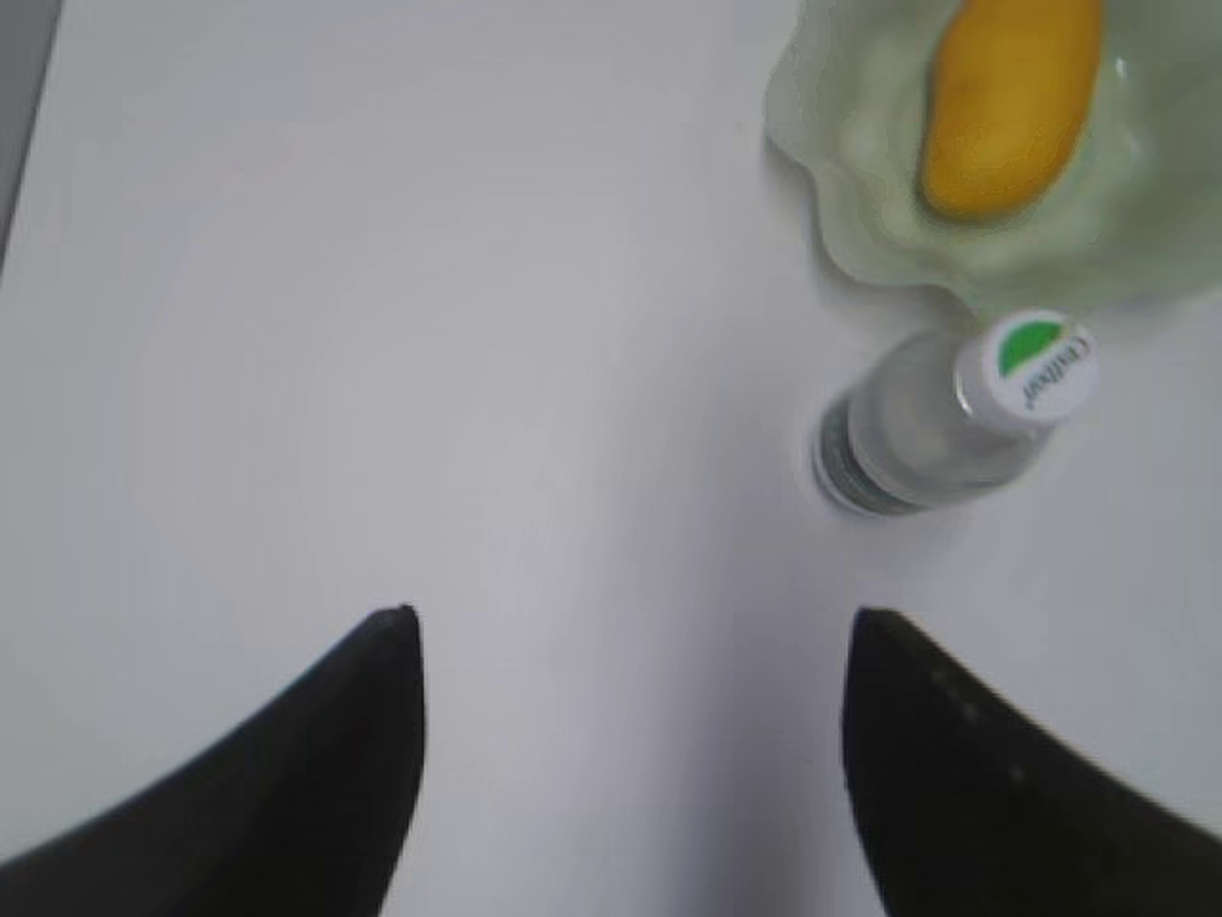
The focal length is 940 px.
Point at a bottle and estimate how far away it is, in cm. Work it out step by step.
Pixel: (951, 415)
Opposite edges: (939, 334), (975, 496)
Size in pixels = sqrt((975 - 939)**2 + (496 - 334)**2) = 166 px
Real size ~ 5.4 cm
Depth = focal length * real size / size in pixels = 940 * 5.4 / 166 = 30.6 cm
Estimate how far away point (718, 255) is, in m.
0.426
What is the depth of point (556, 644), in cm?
40.2
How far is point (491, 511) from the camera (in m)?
0.411
